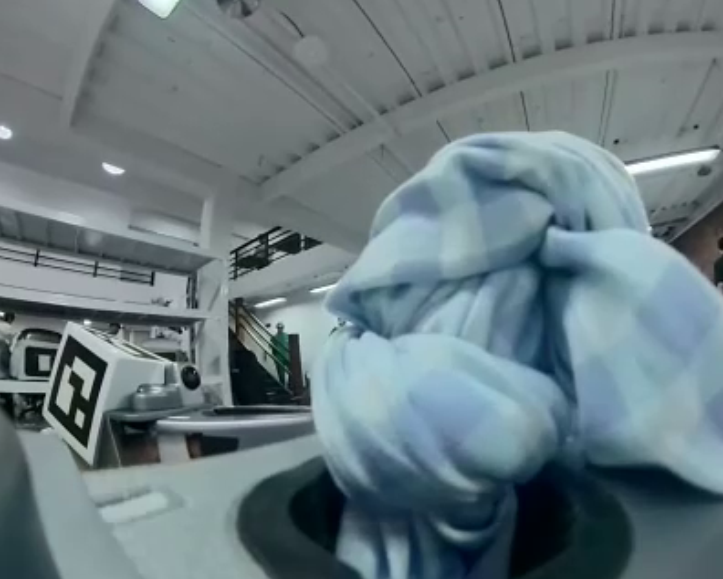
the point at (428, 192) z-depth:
3 inches
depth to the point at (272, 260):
194 inches
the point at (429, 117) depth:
72 inches
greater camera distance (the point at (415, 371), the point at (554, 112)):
The point at (554, 112)
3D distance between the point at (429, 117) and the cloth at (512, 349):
88 inches
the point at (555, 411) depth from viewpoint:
2 inches
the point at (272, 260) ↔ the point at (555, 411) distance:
203 inches
